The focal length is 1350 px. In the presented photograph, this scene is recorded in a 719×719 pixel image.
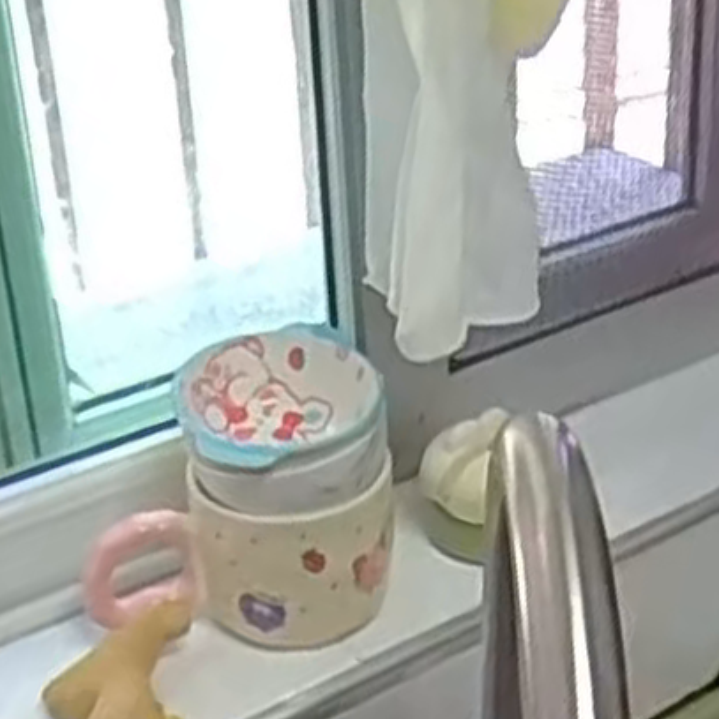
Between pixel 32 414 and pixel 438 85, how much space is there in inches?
10.98

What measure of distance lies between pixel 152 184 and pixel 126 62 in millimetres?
107

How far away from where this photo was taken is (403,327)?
0.516 m

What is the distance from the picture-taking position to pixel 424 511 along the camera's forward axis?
2.185 feet

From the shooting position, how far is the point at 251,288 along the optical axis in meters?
1.118

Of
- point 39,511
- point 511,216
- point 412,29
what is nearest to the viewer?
point 412,29

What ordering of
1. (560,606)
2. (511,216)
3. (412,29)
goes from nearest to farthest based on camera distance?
(560,606)
(412,29)
(511,216)

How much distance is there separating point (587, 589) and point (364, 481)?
0.278 meters

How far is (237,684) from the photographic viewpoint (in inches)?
24.94

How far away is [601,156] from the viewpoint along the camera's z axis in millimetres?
1413

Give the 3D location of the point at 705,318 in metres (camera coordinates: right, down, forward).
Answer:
(0.210, -0.025, 0.821)

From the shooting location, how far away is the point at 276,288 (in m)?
1.116

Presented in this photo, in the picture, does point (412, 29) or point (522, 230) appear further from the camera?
point (522, 230)

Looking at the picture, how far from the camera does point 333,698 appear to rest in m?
0.599

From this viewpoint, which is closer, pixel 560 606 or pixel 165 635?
pixel 560 606

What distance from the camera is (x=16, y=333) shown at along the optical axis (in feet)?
2.074

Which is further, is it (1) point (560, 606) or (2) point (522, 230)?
(2) point (522, 230)

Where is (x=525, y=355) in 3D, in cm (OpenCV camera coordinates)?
(9.1, -0.2, 74.6)

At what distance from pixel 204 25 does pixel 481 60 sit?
682 mm

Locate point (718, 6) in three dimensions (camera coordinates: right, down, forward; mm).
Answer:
(241, -237, 897)

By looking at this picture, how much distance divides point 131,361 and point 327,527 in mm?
510

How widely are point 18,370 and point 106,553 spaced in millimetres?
110

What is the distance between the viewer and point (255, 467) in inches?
21.67
